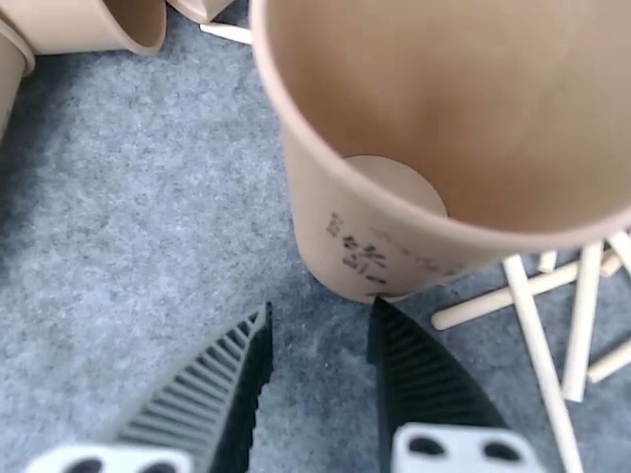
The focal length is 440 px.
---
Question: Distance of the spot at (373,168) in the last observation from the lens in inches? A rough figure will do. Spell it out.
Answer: six inches

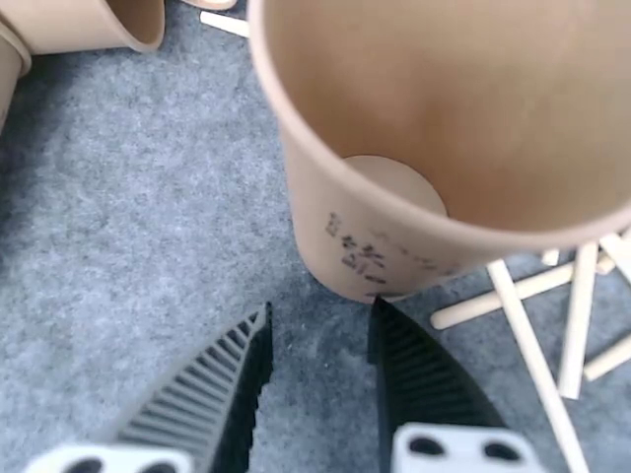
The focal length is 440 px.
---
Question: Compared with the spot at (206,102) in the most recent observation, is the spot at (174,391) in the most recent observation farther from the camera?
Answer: no

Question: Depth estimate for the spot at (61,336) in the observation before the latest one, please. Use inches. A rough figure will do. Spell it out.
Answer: five inches

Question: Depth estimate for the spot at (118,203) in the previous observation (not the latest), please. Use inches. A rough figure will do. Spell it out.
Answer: six inches

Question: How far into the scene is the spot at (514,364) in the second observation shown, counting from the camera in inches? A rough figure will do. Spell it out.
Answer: five inches

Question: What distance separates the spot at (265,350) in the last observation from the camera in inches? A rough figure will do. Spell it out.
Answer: four inches

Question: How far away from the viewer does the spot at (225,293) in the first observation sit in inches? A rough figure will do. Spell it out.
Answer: five inches

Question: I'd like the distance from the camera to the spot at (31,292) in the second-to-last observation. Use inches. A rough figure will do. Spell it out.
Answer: five inches

